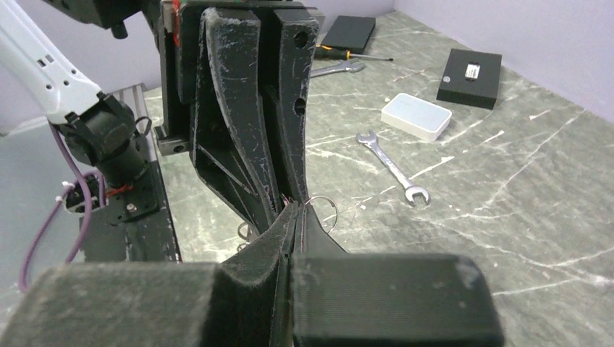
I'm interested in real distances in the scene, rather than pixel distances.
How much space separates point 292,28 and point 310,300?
0.131 meters

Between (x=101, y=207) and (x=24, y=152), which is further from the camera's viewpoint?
(x=24, y=152)

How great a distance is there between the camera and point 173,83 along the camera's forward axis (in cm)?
15.8

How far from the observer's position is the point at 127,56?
673 millimetres

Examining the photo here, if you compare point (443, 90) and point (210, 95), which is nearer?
point (210, 95)

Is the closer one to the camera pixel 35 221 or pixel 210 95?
pixel 210 95

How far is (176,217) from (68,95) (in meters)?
0.209

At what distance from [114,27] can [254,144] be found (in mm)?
155

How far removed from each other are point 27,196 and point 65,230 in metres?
0.128

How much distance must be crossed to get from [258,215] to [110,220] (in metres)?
0.403

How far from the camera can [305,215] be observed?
0.124 meters

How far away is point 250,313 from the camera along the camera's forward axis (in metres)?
0.050

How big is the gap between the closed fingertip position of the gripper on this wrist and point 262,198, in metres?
0.022

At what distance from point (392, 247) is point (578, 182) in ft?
0.969

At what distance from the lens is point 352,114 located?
0.592 meters

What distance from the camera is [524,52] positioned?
0.610 m

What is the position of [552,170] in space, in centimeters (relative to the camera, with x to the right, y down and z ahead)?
(36.1, -0.3, 46.8)

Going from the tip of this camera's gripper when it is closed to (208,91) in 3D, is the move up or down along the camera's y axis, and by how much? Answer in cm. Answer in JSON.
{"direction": "up", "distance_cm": 5.7}

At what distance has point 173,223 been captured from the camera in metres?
0.468

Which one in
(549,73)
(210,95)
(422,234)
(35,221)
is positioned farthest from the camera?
(549,73)

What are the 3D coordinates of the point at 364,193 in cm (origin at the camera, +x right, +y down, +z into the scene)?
(7.7, 3.2, 46.9)

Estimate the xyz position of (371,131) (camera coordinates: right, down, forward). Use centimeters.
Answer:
(10.3, -7.1, 55.3)

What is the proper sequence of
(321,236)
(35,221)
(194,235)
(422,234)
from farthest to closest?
(35,221) > (194,235) > (422,234) > (321,236)

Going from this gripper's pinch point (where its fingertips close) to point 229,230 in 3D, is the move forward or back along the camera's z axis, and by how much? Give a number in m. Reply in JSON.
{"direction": "forward", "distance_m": 0.298}

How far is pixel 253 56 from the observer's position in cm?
13.6

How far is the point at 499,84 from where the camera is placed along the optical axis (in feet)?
2.019

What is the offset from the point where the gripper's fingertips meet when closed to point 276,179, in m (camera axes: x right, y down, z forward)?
(-0.014, -0.015, 0.018)
